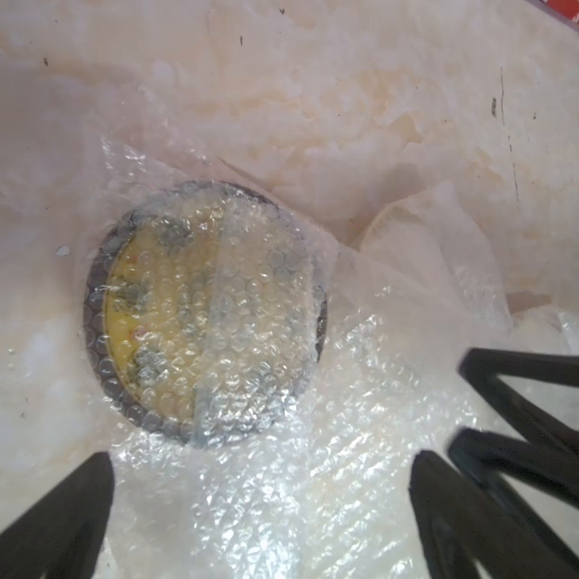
Is the gripper's aim off the round yellow dark-rimmed ceramic plate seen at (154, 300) by no more than 3.5 cm? Write 1 for yes and 0 for no.
0
I'd like the distance from the camera to the round yellow dark-rimmed ceramic plate.
Approximately 20.0 cm.
